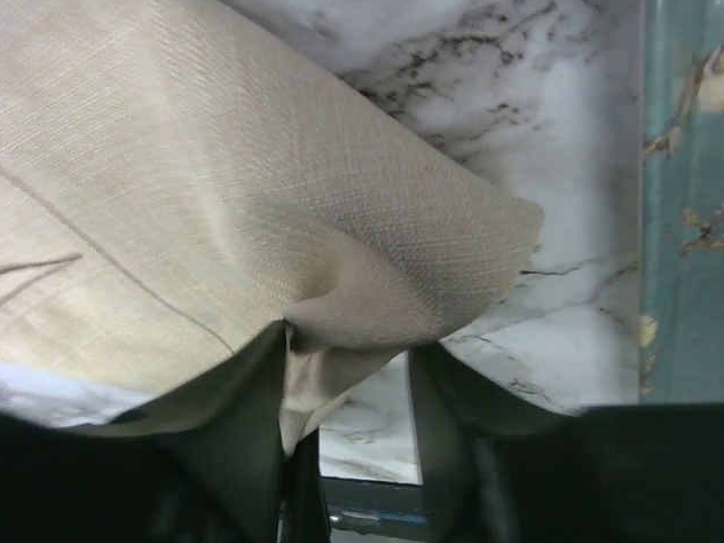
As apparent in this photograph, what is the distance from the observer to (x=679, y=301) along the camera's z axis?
0.407ft

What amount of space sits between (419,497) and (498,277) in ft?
0.87

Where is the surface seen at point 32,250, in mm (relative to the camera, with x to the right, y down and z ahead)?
(-135, -9, 183)

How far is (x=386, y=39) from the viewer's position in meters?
0.10

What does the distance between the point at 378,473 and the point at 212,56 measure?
27.7 centimetres

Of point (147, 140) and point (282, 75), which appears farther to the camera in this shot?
point (147, 140)

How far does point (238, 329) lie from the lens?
19.0cm

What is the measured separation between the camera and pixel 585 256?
4.94 inches

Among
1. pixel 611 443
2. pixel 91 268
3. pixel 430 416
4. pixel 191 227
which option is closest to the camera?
pixel 611 443

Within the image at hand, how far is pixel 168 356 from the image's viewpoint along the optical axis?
224 millimetres

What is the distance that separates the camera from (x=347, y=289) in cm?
12.5

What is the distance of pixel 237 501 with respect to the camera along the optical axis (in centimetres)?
8.7

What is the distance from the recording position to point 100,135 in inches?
5.18

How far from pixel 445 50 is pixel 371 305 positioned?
6.4 cm

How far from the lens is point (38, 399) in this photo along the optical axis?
0.988 feet

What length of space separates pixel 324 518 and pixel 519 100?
0.16 metres

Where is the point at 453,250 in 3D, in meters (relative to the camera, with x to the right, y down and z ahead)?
(0.021, -0.005, 0.105)

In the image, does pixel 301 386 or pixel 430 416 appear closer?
pixel 430 416

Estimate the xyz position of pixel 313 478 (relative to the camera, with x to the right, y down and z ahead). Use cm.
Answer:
(-1.9, 8.0, 17.4)

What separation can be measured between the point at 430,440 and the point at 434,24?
0.09 m

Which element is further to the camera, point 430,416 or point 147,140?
point 147,140

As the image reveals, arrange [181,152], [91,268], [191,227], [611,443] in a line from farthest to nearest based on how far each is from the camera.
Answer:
[91,268]
[191,227]
[181,152]
[611,443]

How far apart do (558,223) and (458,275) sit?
34 millimetres
